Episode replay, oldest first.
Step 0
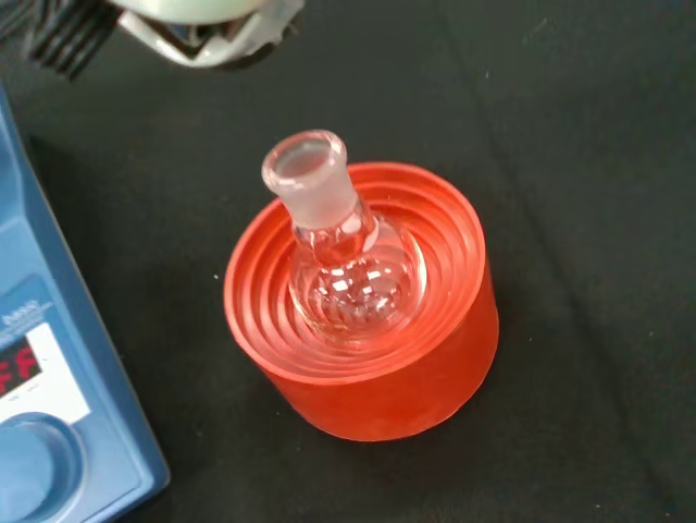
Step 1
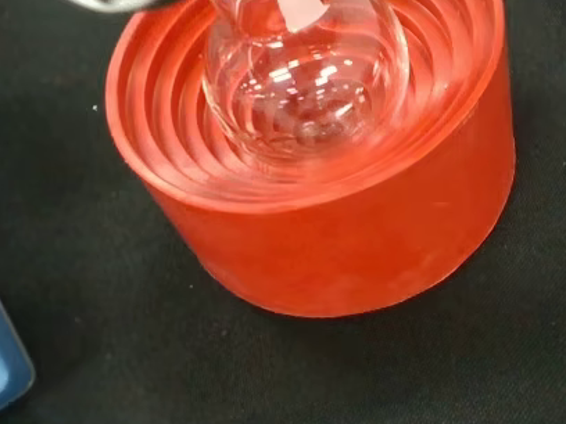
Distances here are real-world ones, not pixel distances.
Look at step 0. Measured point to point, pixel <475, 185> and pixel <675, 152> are 83 mm apart.
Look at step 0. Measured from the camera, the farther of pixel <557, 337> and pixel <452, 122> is pixel <452, 122>.
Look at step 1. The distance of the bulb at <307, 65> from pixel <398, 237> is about 43 mm.
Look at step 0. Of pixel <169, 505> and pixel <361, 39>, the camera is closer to pixel <169, 505>.
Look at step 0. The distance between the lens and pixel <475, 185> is 299 mm.
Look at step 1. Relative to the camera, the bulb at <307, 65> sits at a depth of 189 mm.
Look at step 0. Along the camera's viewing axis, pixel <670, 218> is 267 mm out.
